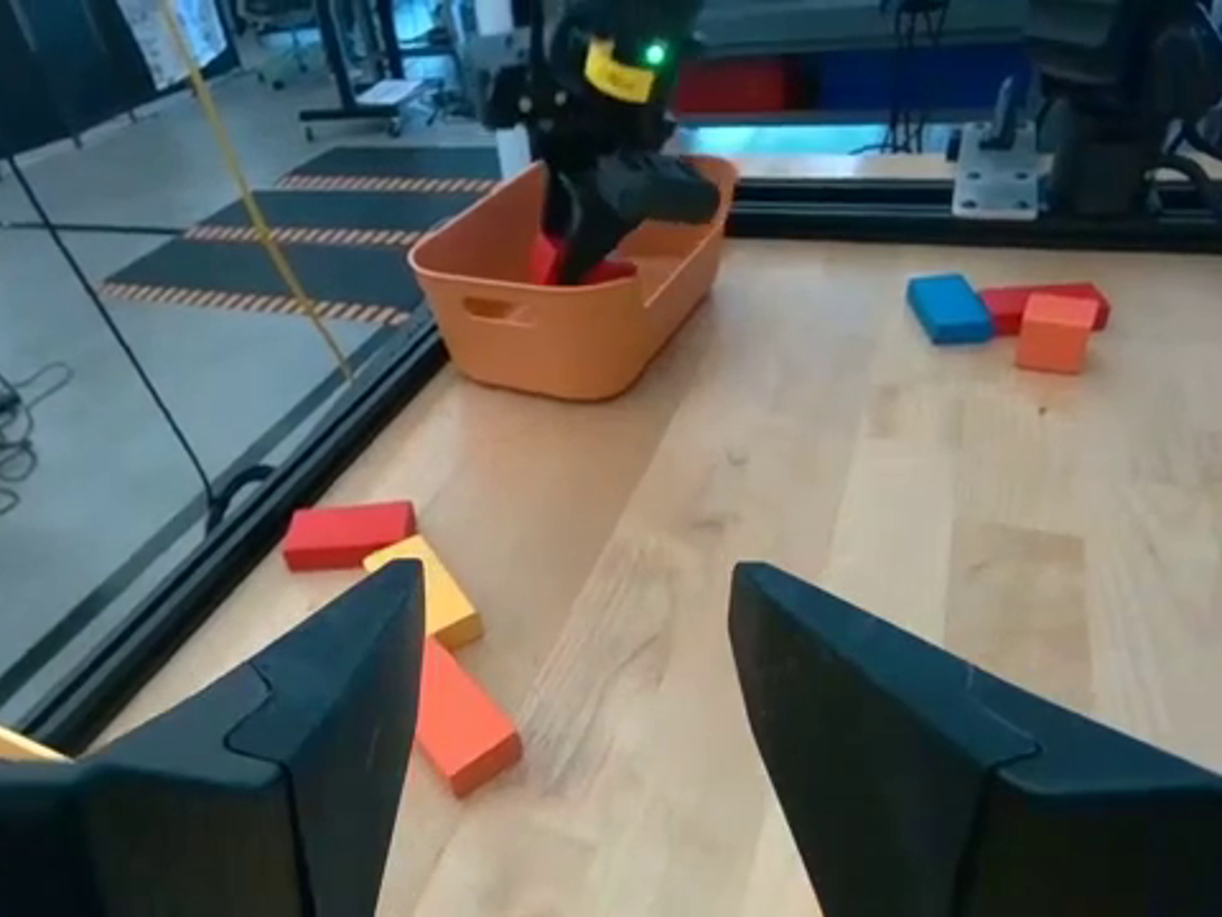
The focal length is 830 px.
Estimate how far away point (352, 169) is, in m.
3.69
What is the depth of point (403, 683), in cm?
9.1
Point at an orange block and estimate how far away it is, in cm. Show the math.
Location: (1060, 317)
Edges: (1049, 370), (1063, 297)
Apparent size = √((1063 − 1049)² + (370 − 297)²) = 74 px
Real size ≈ 3.7 cm
Depth = focal length × real size ÷ apparent size = 830 × 3.7 ÷ 74 = 41.5 cm
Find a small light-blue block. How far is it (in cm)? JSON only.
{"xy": [950, 314], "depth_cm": 46.1}
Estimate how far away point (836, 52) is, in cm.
193.3
